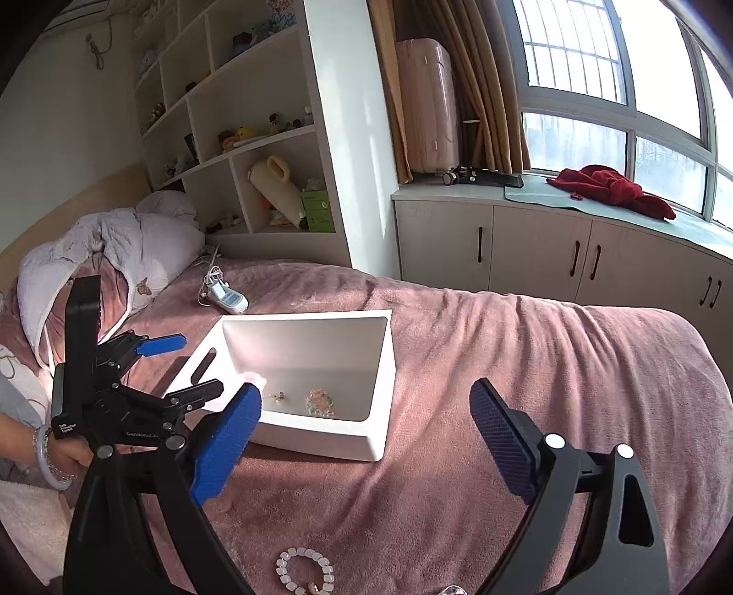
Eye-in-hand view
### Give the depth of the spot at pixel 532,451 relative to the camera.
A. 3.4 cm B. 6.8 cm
B.

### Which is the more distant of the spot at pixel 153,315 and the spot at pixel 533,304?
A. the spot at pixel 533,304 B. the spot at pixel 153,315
B.

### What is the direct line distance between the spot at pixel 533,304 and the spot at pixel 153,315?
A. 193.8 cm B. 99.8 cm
B.

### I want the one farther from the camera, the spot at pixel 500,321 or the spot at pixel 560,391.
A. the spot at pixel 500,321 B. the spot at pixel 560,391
A.

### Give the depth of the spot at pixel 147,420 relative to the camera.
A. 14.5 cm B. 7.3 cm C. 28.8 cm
A.

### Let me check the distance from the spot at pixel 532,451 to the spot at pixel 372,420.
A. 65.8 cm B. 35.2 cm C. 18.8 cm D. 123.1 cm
C.

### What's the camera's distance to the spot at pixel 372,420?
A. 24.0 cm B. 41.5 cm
A.

